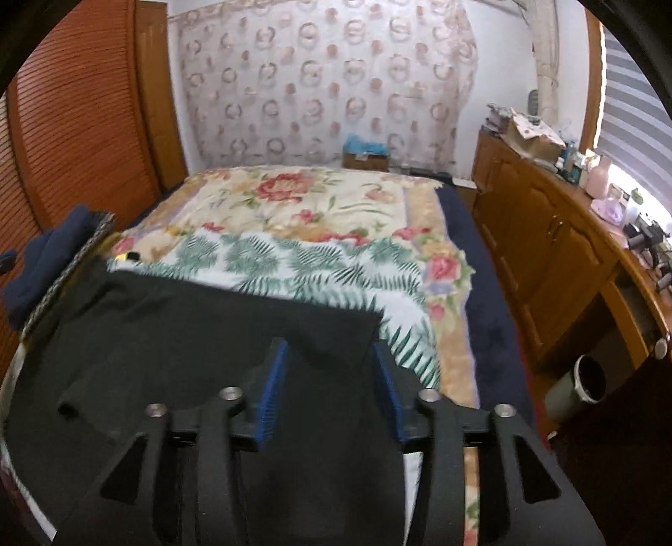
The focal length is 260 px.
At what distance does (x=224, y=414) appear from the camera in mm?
65

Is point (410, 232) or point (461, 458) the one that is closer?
point (461, 458)

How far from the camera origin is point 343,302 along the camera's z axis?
28.5 cm

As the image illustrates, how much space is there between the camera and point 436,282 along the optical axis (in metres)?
0.68

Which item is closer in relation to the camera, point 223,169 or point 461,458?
point 461,458

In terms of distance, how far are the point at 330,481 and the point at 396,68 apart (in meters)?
2.02

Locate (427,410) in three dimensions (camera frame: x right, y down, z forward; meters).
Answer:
(0.031, 0.041, 0.069)

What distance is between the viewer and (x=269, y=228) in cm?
87.4

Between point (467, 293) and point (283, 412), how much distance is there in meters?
0.62

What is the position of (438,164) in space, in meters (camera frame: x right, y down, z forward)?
(0.839, -0.870, 1.715)

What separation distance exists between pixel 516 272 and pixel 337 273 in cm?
117.4

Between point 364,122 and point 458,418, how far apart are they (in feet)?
6.45

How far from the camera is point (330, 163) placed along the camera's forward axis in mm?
1874

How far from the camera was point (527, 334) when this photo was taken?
100.1 cm

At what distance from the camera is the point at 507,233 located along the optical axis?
1265mm

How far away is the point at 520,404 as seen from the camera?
0.39 meters

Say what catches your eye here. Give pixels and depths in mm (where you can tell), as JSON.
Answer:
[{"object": "bed", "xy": [311, 201], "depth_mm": 1034}, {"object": "wooden cabinet", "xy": [546, 251], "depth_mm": 880}, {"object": "fern-print sheet", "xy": [293, 261]}]

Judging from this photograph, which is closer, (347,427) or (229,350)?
(347,427)
